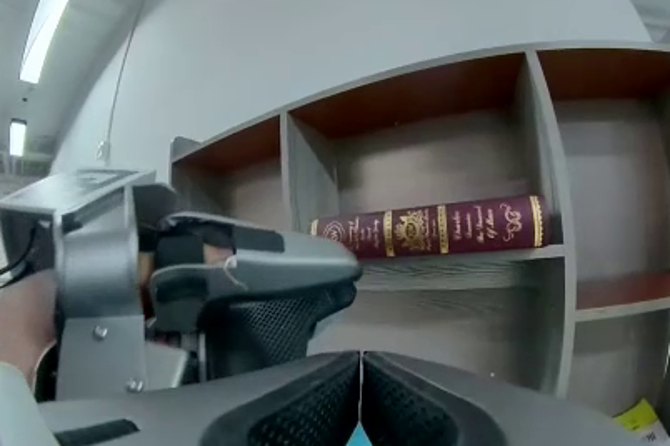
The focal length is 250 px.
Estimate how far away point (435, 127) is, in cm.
37.1
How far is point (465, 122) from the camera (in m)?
0.354
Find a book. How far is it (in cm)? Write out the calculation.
Location: (430, 225)
Opposite edges: (433, 206), (437, 255)
Size in the image = sqrt((437 - 433)**2 + (255 - 206)**2) = 49 px
Actual size ~ 4.3 cm
Depth = focal length * actual size / size in the image = 250 * 4.3 / 49 = 21.9 cm
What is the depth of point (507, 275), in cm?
31.4
